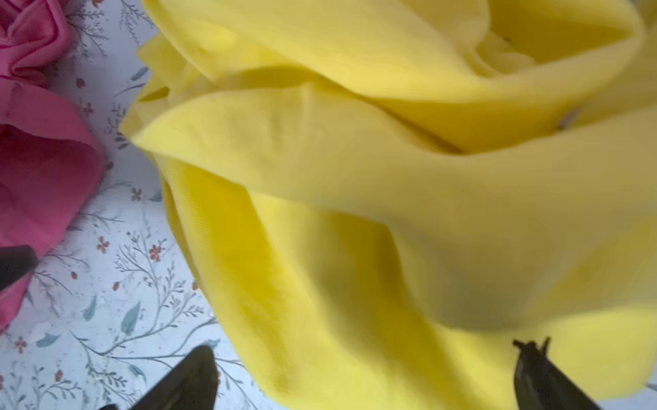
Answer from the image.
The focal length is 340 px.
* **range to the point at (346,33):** 3.9 inches.
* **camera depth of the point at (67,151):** 12.7 inches.
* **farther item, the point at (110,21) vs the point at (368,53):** The point at (110,21).
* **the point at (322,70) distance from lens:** 4.2 inches.
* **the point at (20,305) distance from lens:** 14.6 inches.
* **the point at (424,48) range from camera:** 3.7 inches.
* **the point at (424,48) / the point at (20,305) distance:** 17.3 inches.
